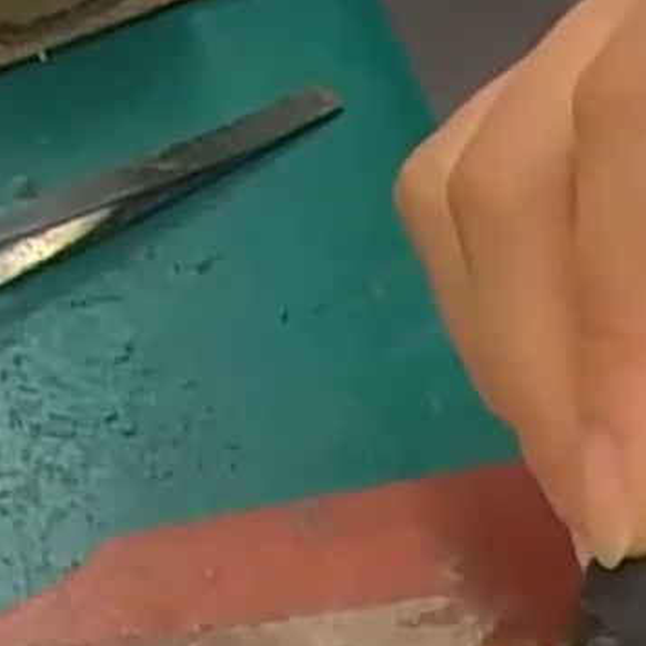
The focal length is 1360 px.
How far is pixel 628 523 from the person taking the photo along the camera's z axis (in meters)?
0.13

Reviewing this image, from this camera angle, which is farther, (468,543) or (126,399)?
(126,399)

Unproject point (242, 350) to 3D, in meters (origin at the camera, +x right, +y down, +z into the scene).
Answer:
(-0.016, 0.005, 0.266)

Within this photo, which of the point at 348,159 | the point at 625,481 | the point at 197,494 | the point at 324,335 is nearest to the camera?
the point at 625,481

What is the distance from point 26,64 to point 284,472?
0.415 ft

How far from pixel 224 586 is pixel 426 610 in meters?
0.03

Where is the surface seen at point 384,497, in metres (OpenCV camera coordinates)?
(0.009, 0.026, 0.200)

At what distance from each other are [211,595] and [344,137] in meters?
0.15

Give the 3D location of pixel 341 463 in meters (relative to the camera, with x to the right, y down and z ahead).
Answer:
(0.003, 0.026, 0.254)

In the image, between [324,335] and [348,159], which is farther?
[348,159]

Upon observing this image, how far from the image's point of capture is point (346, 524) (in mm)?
196

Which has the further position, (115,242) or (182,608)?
(115,242)

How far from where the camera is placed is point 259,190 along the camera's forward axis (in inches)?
11.63

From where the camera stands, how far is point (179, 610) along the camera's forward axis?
18.6 centimetres

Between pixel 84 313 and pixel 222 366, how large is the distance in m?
0.03

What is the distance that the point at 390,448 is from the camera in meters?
0.26

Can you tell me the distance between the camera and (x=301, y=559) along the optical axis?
7.56 inches

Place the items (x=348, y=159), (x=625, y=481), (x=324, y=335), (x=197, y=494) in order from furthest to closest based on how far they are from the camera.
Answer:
(x=348, y=159) > (x=324, y=335) > (x=197, y=494) > (x=625, y=481)

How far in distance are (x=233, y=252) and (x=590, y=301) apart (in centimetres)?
16.0

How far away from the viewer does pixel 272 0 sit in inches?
13.54

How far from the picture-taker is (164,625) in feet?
0.60

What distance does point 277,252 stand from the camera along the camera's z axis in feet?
0.93

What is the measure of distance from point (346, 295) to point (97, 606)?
0.11m
